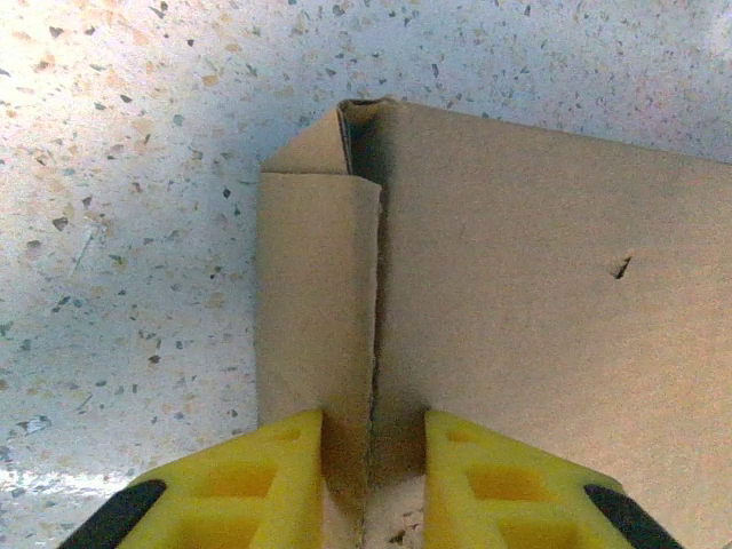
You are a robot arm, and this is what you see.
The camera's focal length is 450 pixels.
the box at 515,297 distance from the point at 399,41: 81 millimeters
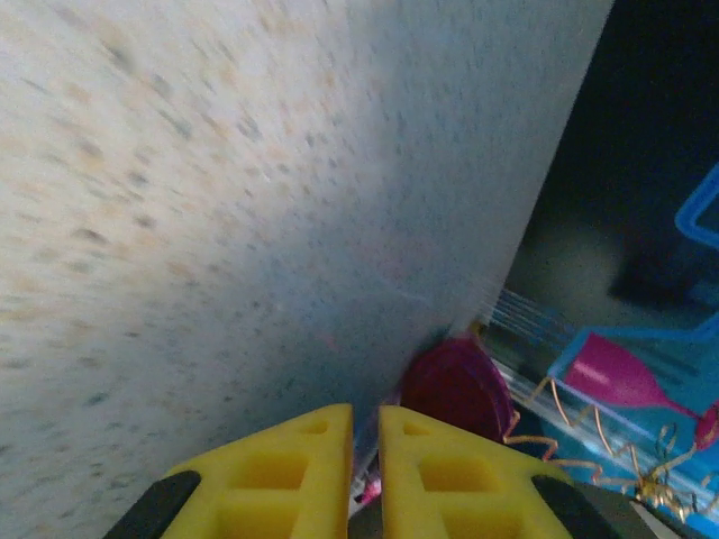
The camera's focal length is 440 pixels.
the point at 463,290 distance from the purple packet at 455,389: 100 millimeters
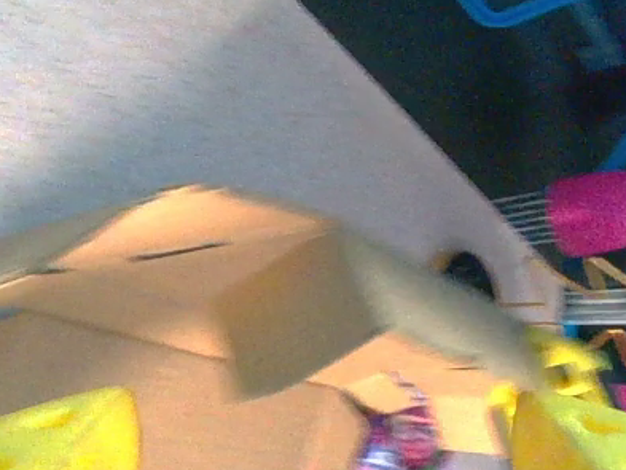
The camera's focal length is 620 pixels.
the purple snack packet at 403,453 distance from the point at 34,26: 478 millimeters
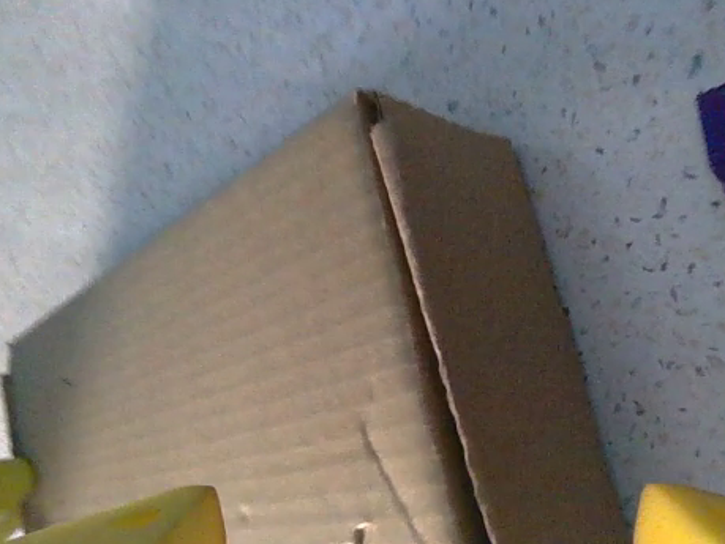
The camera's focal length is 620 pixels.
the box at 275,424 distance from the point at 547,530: 74 millimeters
